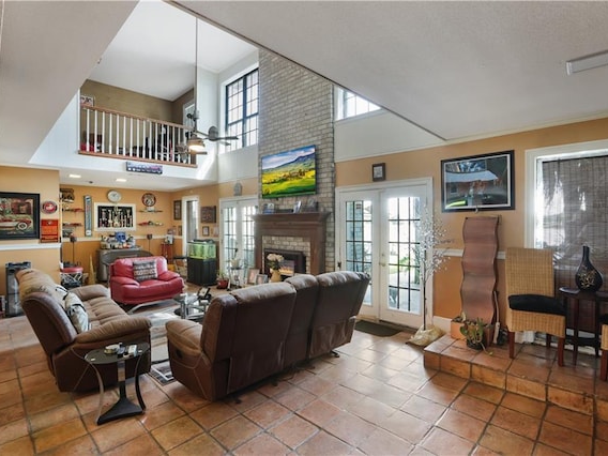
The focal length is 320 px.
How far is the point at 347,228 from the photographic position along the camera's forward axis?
531cm

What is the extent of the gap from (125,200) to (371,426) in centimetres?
884

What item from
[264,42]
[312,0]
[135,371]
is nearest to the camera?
[312,0]

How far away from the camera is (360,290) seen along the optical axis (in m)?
3.50

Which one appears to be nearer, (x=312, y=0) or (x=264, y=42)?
(x=312, y=0)

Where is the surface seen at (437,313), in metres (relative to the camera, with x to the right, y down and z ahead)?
(1.77, 1.13, 4.29)

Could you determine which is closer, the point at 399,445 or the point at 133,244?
the point at 399,445

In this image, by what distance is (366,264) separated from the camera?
5071 mm

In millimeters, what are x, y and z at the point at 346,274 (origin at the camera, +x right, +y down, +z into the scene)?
(437, 483, 3340)

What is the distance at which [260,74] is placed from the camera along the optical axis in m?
6.80

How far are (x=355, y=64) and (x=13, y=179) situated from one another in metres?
6.37

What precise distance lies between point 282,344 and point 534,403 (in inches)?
86.6

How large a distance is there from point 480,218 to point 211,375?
11.0 feet

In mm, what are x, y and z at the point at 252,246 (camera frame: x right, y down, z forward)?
(-1175, 426, 7316)

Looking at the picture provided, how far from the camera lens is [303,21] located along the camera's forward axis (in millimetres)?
1737

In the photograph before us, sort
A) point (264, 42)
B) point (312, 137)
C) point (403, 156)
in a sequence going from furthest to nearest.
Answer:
point (312, 137), point (403, 156), point (264, 42)

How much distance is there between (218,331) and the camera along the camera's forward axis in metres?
2.41

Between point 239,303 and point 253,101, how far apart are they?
610 centimetres

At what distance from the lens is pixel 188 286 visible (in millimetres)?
7661

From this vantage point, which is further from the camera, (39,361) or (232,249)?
(232,249)

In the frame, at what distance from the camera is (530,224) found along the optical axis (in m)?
3.59

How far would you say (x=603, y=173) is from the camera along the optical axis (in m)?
3.29

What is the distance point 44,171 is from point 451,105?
22.0 feet
